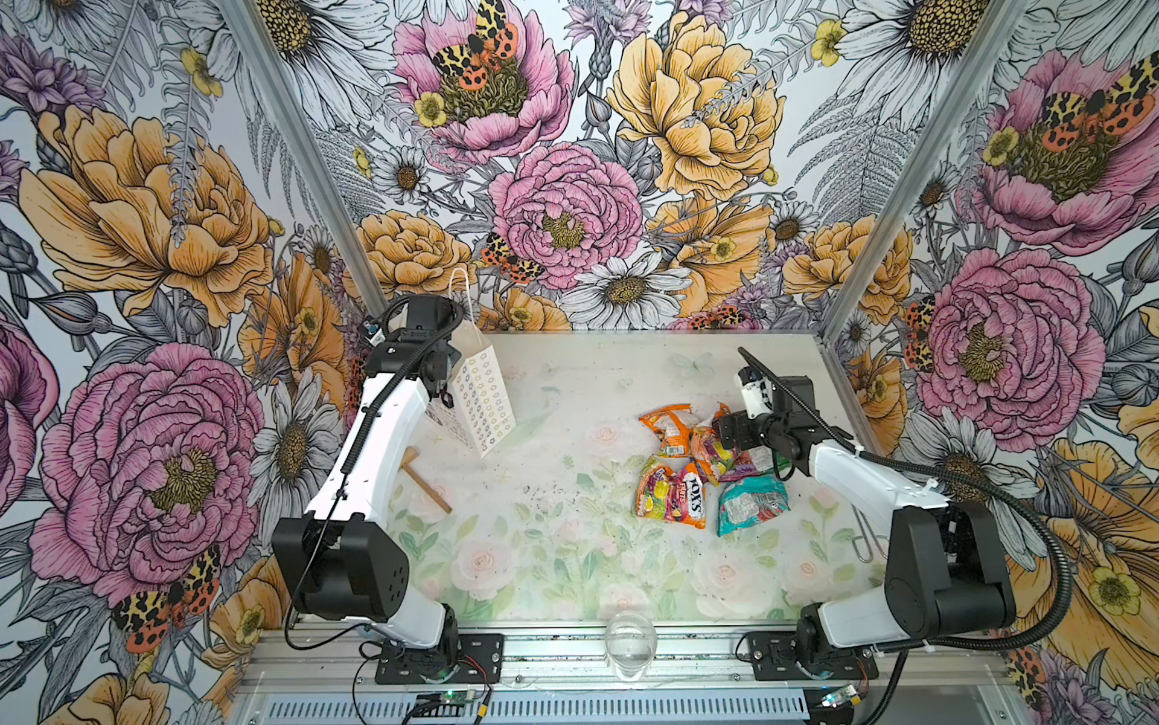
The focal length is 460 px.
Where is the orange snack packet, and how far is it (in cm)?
(674, 425), 98.0 cm
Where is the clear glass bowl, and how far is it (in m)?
(631, 640), 0.783 m
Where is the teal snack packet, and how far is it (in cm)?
(745, 502), 86.5 cm
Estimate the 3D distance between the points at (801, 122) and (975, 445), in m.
0.67
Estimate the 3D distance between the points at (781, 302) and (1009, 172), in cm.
51.7
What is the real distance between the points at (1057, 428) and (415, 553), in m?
1.06
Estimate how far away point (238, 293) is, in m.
0.73
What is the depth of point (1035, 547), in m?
0.70
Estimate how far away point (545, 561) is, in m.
0.86
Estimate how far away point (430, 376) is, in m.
0.57
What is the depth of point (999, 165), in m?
0.76
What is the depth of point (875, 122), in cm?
87.5
